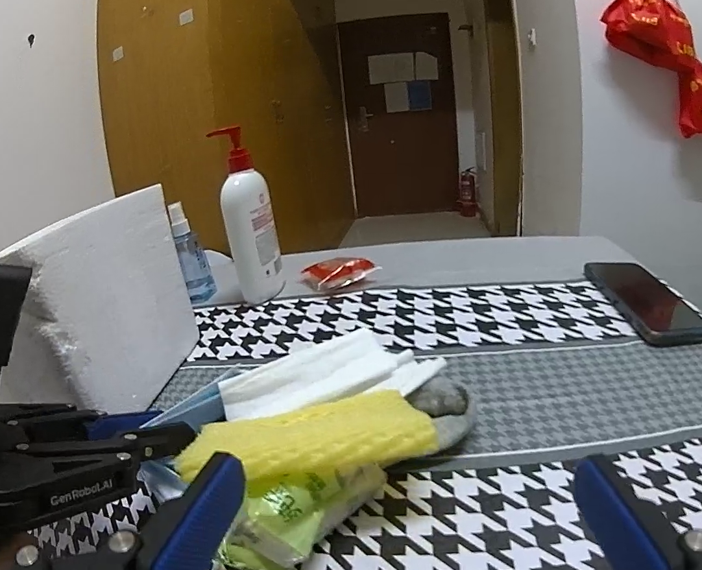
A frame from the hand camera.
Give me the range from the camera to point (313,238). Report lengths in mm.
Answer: 2567 millimetres
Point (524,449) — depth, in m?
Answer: 0.193 metres
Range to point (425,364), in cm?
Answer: 23.7 centimetres
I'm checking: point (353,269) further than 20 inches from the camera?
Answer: no
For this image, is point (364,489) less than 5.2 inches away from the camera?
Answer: no
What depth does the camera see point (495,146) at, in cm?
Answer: 254.3 centimetres
